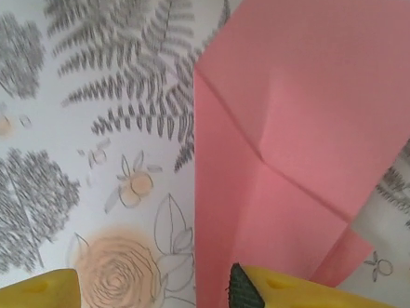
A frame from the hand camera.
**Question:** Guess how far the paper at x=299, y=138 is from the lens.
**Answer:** 156 mm.

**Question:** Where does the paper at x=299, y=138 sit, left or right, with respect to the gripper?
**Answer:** Right.

